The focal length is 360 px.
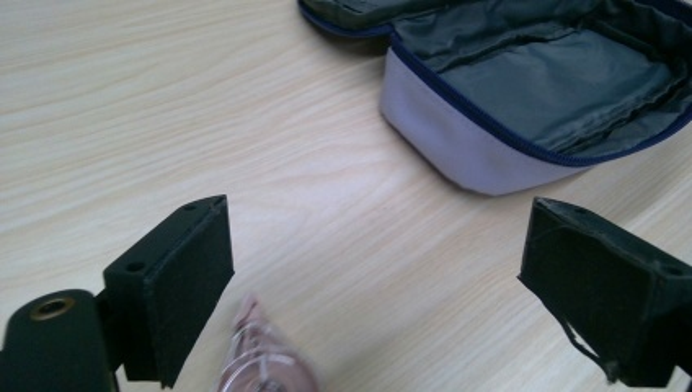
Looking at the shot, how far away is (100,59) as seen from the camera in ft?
0.733

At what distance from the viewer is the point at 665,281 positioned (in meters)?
0.061

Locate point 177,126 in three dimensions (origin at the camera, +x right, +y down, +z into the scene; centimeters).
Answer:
(-9.6, -3.9, 20.0)

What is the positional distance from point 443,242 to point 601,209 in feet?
0.327

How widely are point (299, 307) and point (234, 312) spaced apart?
0.089 ft

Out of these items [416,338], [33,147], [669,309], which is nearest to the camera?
[669,309]

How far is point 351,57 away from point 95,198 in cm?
17.8

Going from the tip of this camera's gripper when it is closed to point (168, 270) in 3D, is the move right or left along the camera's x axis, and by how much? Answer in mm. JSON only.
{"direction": "left", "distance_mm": 44}

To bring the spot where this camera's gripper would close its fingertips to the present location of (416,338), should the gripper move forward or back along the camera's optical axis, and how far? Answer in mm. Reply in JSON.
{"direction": "forward", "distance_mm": 37}

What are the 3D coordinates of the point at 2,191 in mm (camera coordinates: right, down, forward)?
(-163, -2, 167)

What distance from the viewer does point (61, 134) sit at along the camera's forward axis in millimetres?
189

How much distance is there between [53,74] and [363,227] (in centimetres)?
20.9

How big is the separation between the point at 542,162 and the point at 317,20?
17.5 cm

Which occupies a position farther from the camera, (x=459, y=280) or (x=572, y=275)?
(x=459, y=280)

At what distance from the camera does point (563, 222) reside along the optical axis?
81mm

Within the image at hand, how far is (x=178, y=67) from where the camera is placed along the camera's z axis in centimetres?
22.7

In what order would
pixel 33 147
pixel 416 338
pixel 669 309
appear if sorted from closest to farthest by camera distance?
1. pixel 669 309
2. pixel 416 338
3. pixel 33 147

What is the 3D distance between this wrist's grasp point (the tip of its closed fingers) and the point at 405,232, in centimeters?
6.8

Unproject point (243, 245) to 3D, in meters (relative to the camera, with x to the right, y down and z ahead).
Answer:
(-0.048, 0.023, 0.165)

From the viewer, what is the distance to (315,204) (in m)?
0.181

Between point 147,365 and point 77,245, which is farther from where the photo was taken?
point 77,245

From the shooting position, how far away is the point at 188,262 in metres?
0.075

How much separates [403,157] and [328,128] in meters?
0.048

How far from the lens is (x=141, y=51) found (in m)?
0.231

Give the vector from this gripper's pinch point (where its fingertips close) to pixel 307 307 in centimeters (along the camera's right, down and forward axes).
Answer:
(-2.6, 4.1, 3.9)

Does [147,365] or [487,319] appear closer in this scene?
[147,365]

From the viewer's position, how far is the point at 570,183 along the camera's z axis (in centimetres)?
20.7
